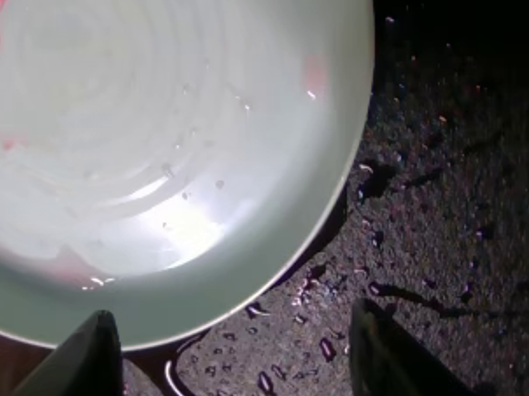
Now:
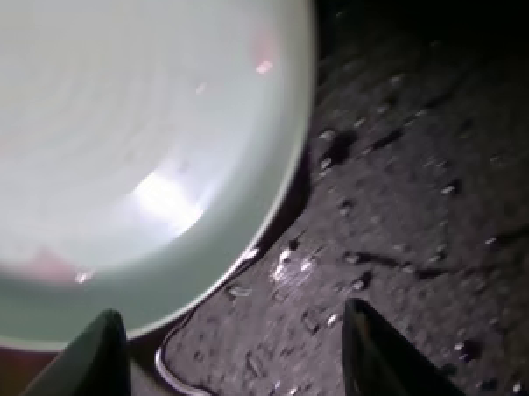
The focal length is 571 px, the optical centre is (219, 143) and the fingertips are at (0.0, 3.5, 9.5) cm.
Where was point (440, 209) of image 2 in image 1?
[471, 250]
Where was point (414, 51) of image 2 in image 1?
[463, 94]
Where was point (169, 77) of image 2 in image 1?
[215, 94]
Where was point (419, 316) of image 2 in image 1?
[437, 353]
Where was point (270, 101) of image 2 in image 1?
[315, 127]
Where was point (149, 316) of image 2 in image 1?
[171, 329]
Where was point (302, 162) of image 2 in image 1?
[343, 191]
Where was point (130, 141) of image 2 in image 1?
[169, 152]
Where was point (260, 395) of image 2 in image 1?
out of view
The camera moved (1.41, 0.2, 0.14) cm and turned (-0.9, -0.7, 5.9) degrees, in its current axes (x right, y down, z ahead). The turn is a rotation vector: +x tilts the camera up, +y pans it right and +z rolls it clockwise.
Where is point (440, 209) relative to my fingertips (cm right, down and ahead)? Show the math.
Match in image 1: (471, 250)
Lens distortion: small
With the camera's turn undone = (471, 250) rotated by (0.9, 0.7, -5.9) degrees = (488, 214)
Disparity in x = 488 - 440 = 48 px
Pixels from centre = 488 - 219 = 269 px
Depth = (focal length · move right - pixels from centre · move ahead) / disparity = (571 · 1.41 - 269 · 0.14) / 48 = (805.11 - 37.66) / 48 = 767.45 / 48 = 16.0 cm
Right of the camera = (x - centre x) · depth / focal length = (440 - 219) · 16.0 / 571 = 6.2 cm
Down from the camera = (y - centre y) · depth / focal length = (209 - 143) · 16.0 / 571 = 1.8 cm
From the fingertips = (right, down, depth) - fingertips = (6.2, 1.8, 16.0) - (0.0, 3.5, 9.5) = (6.2, -1.7, 6.5) cm
Would closing now pinch that exact spot? no
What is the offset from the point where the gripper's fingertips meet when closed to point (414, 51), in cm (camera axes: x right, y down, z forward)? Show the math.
Match in image 1: (463, 94)
Lens distortion: small
With the camera's turn undone = (463, 94) rotated by (0.9, 0.7, -5.9) degrees = (465, 59)
Disparity in x = 465 - 414 = 51 px
Pixels from centre = 465 - 219 = 246 px
Depth = (focal length · move right - pixels from centre · move ahead) / disparity = (571 · 1.41 - 246 · 0.14) / 51 = (805.11 - 34.44) / 51 = 770.67 / 51 = 15.1 cm
Right of the camera = (x - centre x) · depth / focal length = (414 - 219) · 15.1 / 571 = 5.2 cm
Down from the camera = (y - centre y) · depth / focal length = (51 - 143) · 15.1 / 571 = -2.4 cm
From the fingertips = (right, down, depth) - fingertips = (5.2, -2.4, 15.1) - (0.0, 3.5, 9.5) = (5.2, -5.9, 5.6) cm
Would closing now pinch that exact spot? no
